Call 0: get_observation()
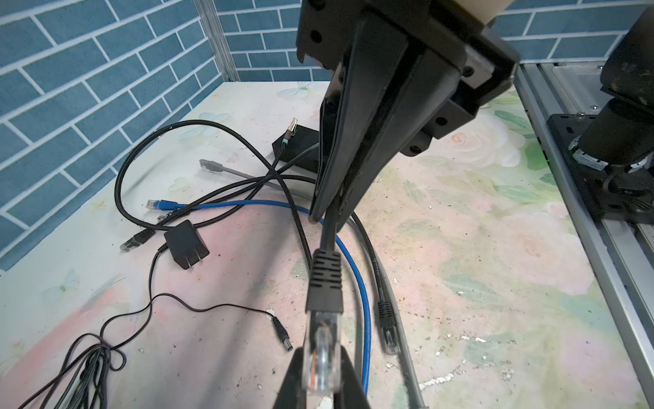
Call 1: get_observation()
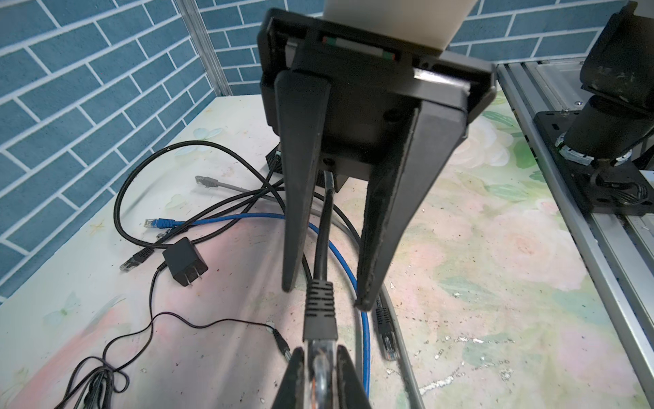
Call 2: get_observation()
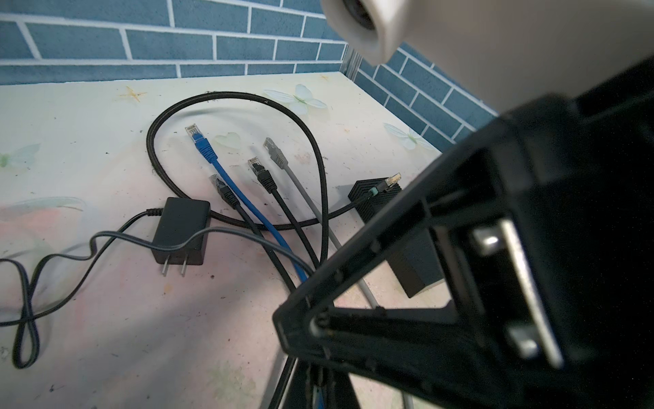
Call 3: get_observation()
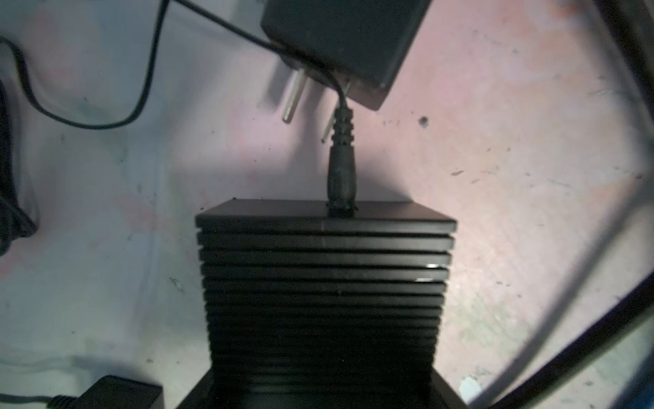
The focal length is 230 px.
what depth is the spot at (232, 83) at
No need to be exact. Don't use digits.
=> eight centimetres
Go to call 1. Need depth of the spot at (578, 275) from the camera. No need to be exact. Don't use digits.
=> twenty-three centimetres
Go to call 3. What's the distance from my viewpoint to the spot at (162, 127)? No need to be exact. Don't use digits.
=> nine centimetres
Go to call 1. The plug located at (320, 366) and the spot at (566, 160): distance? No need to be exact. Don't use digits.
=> forty-two centimetres
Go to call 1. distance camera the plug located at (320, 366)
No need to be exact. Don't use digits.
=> eight centimetres
